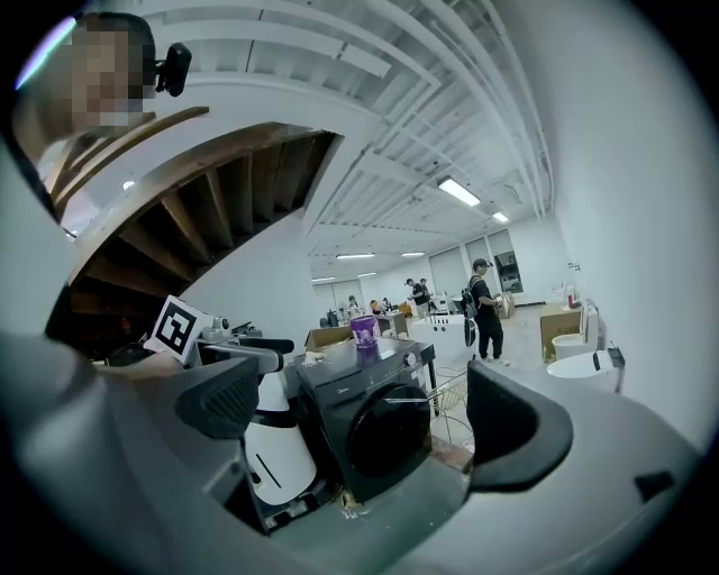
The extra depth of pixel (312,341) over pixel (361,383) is 0.80 m.
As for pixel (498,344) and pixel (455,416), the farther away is pixel (498,344).
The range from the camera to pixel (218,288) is 1.45 m.
